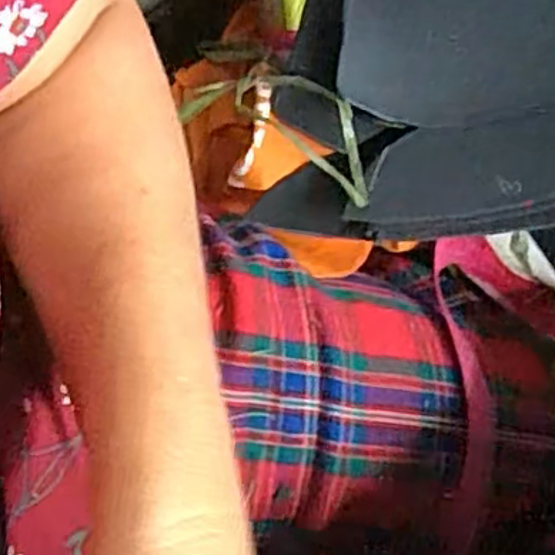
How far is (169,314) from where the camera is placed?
0.849 ft

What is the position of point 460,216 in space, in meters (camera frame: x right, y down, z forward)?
(0.104, -0.035, 0.484)

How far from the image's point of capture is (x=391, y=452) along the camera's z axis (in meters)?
0.459

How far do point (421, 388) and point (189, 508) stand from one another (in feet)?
0.862

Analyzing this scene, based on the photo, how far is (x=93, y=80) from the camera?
294 millimetres

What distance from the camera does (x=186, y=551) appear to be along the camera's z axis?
22.3 cm

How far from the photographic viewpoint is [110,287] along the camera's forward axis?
25.9 centimetres

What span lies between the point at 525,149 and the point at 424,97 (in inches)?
2.63

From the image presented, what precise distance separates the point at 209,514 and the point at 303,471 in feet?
0.717

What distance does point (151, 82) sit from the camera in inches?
12.21

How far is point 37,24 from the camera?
0.831ft

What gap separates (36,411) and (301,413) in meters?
0.158

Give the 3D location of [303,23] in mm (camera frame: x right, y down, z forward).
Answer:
(16, -157, 512)

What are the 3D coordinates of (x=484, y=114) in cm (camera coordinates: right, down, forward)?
(12.3, -9.7, 50.1)

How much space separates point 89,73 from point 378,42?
244 millimetres

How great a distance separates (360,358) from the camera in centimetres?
45.7

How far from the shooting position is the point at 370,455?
455 mm
